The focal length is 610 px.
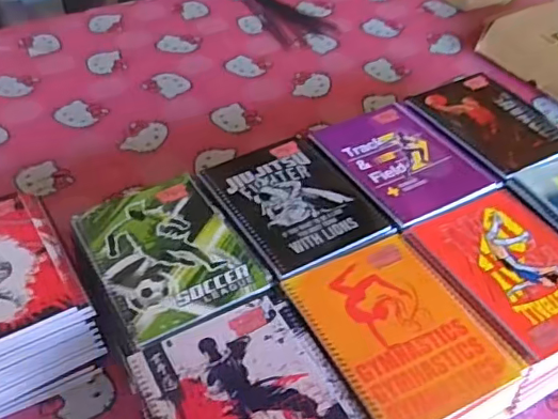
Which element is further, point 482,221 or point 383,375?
point 482,221

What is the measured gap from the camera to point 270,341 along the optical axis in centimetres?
58.6

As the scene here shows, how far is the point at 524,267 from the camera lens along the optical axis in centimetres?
68.1

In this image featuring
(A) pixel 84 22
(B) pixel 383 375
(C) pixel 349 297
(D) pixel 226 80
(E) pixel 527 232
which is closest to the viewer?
(B) pixel 383 375

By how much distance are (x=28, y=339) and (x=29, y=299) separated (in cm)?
4.0

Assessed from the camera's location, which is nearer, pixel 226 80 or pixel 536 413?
pixel 536 413

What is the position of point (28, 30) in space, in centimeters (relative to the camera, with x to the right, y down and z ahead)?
(-51.9, -37.0, 124.7)

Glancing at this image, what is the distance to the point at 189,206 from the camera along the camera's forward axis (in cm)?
72.1

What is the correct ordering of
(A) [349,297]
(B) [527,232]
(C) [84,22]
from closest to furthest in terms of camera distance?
(A) [349,297]
(B) [527,232]
(C) [84,22]

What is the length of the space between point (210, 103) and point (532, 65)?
1.956ft

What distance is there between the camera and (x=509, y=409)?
639 mm

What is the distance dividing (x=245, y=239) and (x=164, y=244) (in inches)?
3.59

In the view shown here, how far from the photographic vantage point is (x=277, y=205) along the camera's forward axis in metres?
0.726

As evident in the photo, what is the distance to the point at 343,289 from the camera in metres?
0.636

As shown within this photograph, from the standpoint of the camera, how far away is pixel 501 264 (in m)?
0.680

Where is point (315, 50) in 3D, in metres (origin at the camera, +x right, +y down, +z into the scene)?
(0.073, -0.318, 1.216)

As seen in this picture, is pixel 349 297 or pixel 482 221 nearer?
pixel 349 297

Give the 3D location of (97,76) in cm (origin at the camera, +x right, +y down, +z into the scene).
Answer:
(-34.3, -25.1, 113.9)

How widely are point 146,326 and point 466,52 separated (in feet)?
2.968

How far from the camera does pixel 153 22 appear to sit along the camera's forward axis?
1292mm

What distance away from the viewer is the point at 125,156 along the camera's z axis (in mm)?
971

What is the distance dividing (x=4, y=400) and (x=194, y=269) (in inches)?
9.27

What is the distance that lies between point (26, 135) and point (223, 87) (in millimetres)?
356
